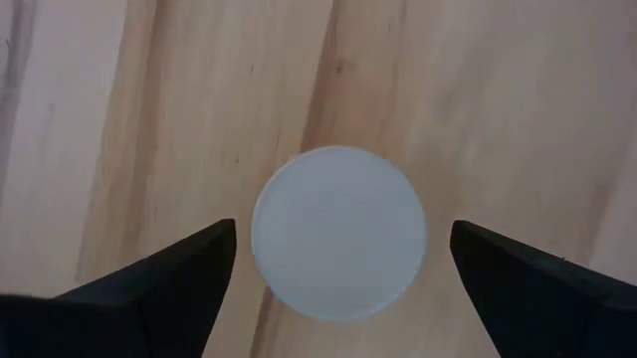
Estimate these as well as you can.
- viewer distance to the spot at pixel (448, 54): 14 centimetres
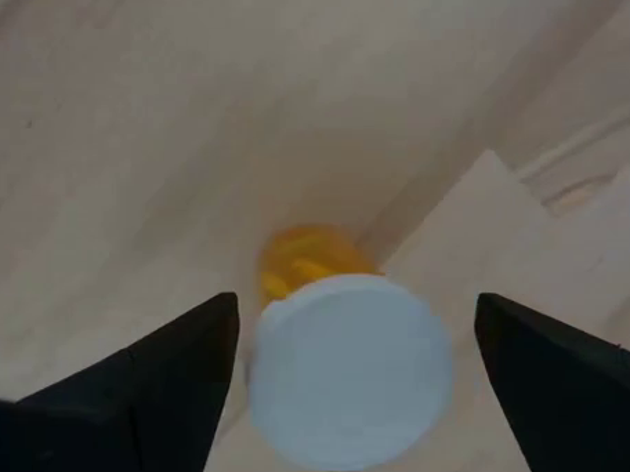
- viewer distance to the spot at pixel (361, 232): 16 centimetres
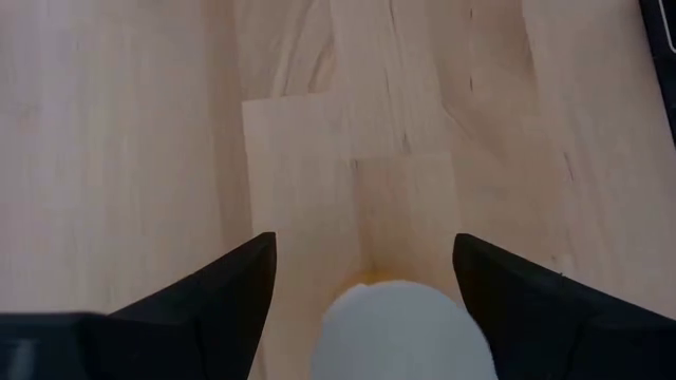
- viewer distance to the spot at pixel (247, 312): 8 centimetres
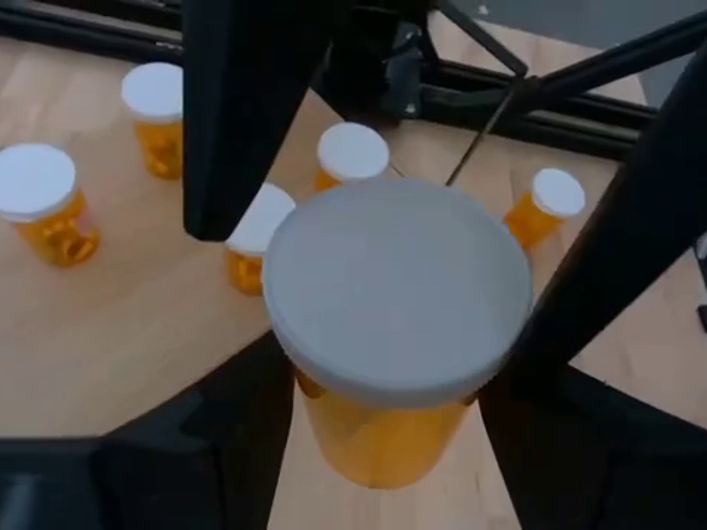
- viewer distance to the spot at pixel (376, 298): 8 centimetres
